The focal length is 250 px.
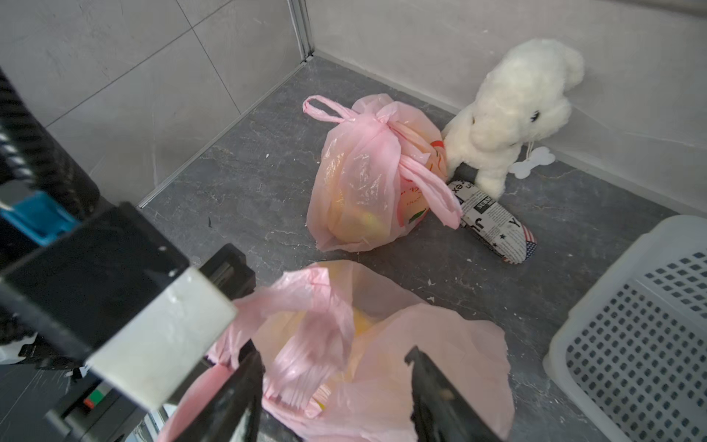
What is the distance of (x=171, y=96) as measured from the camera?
57.9 centimetres

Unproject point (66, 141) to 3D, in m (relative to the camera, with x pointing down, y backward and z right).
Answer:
(-0.146, -0.486, -0.538)

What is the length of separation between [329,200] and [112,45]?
0.505 meters

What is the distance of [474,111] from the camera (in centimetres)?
34.3

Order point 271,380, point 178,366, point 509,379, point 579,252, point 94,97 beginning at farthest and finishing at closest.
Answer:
1. point 94,97
2. point 579,252
3. point 509,379
4. point 271,380
5. point 178,366

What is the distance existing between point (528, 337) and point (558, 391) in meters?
0.062

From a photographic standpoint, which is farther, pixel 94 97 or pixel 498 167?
pixel 94 97

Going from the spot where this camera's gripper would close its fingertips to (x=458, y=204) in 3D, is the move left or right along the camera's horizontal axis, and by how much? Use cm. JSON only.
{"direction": "right", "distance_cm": 14.1}

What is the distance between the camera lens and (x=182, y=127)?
63.0 cm

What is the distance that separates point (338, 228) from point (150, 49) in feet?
1.737

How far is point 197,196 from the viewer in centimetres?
55.9

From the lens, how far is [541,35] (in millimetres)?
391

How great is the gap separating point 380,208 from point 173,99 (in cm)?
57.1

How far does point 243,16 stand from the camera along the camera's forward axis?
1.989ft

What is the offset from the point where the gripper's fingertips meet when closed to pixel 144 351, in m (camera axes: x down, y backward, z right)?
(-0.021, 0.035, -0.049)

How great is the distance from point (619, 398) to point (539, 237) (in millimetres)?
207

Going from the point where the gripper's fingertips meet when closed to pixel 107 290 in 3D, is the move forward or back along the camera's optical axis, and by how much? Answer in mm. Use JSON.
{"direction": "back", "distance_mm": 36}

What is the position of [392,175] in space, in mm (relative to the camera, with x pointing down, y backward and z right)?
(-55, -323, 68)

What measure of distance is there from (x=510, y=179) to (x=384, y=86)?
36.1 centimetres

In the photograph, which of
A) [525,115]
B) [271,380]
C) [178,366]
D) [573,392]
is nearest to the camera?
[178,366]

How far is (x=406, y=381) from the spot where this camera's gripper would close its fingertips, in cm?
13.3

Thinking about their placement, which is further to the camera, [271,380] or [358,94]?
[358,94]

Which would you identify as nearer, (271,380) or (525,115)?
(271,380)

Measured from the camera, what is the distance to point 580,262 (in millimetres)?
383

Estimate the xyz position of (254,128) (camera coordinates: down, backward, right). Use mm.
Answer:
(-220, -629, -219)

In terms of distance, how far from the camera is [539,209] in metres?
0.428

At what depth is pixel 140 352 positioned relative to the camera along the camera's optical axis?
6.0 cm
